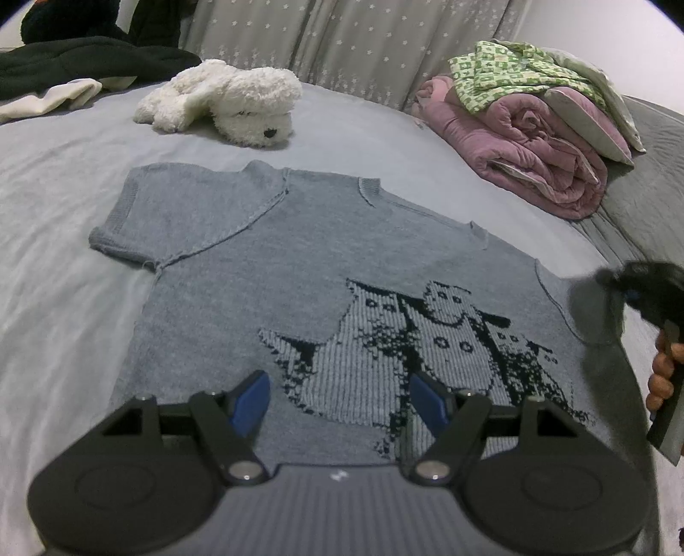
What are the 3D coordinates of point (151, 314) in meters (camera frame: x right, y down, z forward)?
(-0.106, 0.007, 0.159)

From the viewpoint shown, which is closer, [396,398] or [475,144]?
[396,398]

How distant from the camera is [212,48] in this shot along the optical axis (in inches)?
58.36

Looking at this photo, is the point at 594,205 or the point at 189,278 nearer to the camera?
the point at 189,278

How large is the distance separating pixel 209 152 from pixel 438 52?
2.093 m

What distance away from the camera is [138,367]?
0.135m

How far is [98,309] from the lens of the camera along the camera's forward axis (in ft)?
0.483

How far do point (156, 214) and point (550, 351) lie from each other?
0.374 metres

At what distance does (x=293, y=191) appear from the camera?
12.12 inches

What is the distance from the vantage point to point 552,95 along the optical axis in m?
0.578

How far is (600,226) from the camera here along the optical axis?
73.1 centimetres

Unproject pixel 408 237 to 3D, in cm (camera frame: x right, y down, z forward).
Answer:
(7.1, -6.6, 31.9)

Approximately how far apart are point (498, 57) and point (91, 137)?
1.136m

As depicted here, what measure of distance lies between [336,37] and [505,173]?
1.614 m

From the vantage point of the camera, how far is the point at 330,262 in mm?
245

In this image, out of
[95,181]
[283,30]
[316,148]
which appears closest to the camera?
[95,181]

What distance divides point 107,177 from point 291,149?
26.0 centimetres

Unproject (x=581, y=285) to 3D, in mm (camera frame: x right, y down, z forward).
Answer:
(418, -30, 434)

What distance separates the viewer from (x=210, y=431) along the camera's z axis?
73mm

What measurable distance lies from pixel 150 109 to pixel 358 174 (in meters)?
0.332

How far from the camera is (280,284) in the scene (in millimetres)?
211

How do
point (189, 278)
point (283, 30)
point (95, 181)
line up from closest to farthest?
point (189, 278), point (95, 181), point (283, 30)

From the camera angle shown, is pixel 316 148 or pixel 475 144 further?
pixel 475 144
